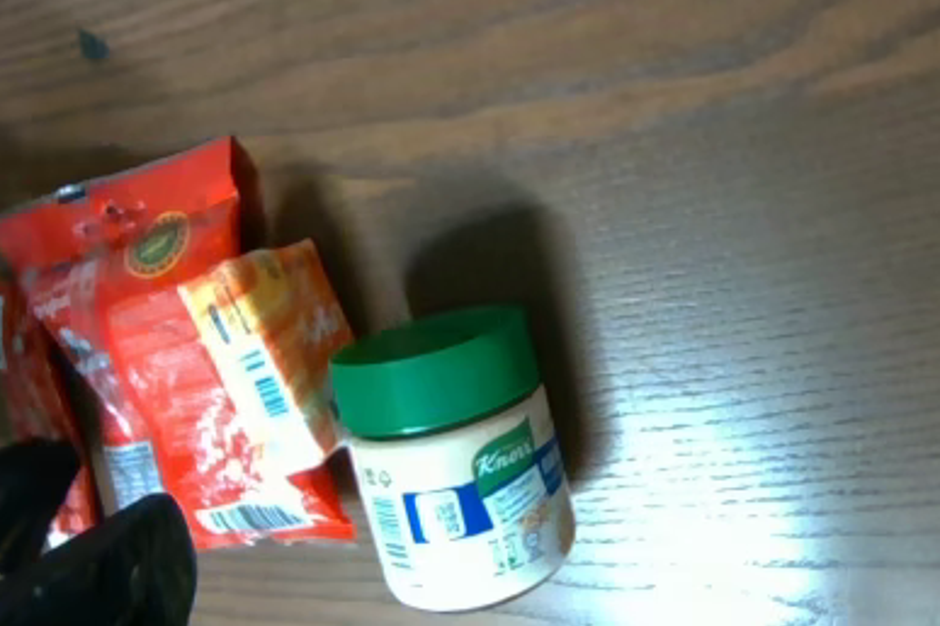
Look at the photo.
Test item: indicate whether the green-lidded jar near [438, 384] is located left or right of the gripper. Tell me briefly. I'm going with left.
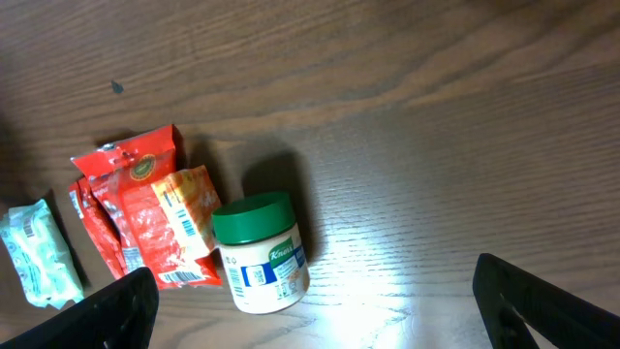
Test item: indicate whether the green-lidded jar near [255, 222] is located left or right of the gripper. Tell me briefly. I'm going with left.
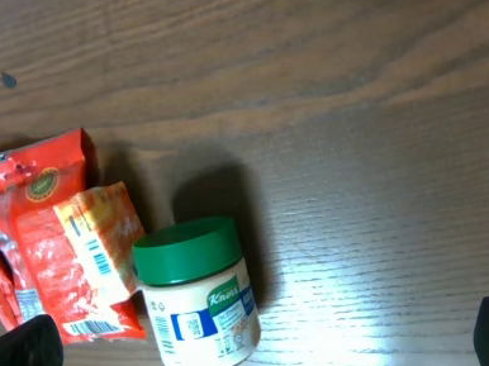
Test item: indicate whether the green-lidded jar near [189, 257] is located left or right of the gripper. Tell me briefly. I'm going with left.
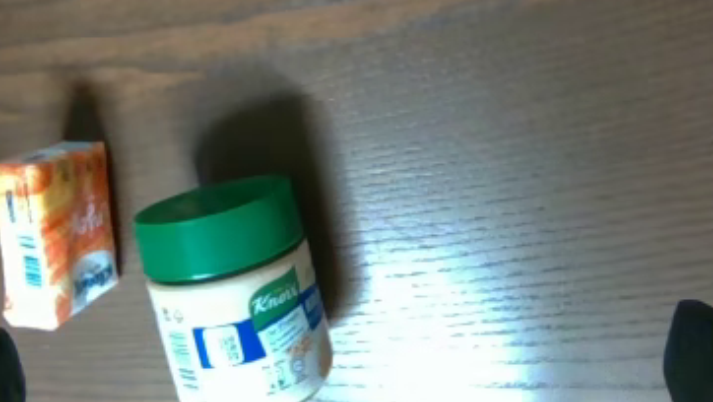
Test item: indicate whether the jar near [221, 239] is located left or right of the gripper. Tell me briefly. I'm going with left.
